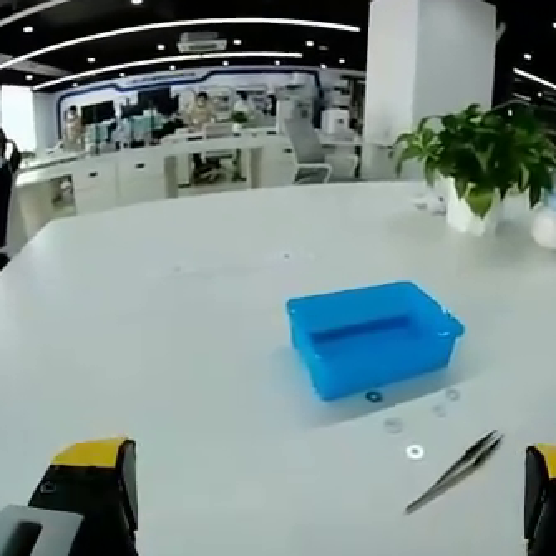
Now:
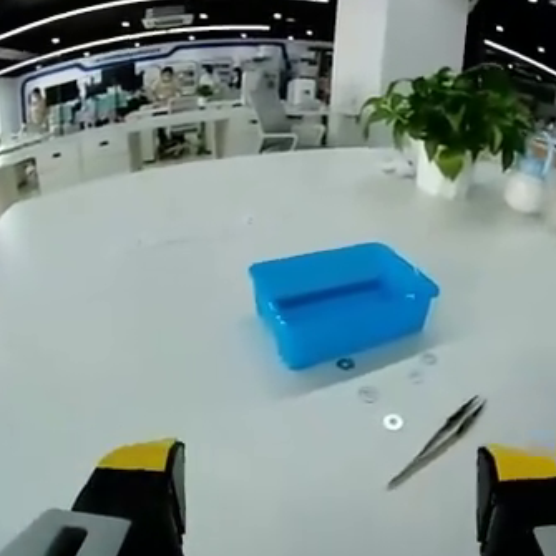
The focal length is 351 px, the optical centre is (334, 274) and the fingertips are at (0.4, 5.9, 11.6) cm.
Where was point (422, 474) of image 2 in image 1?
[438, 501]
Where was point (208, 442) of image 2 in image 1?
[235, 464]
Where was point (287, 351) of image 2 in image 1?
[321, 383]
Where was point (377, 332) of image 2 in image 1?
[404, 368]
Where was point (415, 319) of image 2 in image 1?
[441, 356]
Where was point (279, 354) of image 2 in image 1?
[313, 386]
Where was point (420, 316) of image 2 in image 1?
[446, 353]
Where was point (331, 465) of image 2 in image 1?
[354, 489]
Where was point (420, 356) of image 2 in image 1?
[444, 391]
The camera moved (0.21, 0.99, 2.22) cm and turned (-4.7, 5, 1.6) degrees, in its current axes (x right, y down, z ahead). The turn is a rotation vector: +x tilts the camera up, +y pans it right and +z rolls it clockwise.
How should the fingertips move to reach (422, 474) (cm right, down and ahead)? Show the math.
Same point in image 1: (438, 501)
Lens distortion: too large to triangulate
Depth by eye ≈ 22.7 cm
Right of the camera ≈ 6.7 cm
Down from the camera ≈ 15.0 cm
From the fingertips = (right, down, depth) - fingertips = (6.7, 15.0, 22.7) - (0.4, 5.9, 11.6) = (6.3, 9.1, 11.1) cm
Between the fingers? no
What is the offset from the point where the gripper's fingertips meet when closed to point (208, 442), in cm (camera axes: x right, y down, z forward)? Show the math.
Same point in image 1: (235, 464)
Lens distortion: too large to triangulate
Depth by eye ≈ 24.1 cm
Right of the camera ≈ -9.9 cm
Down from the camera ≈ 13.2 cm
From the fingertips = (right, down, depth) - fingertips = (-9.9, 13.2, 24.1) - (0.4, 5.9, 11.6) = (-10.3, 7.3, 12.5) cm
Between the fingers? no
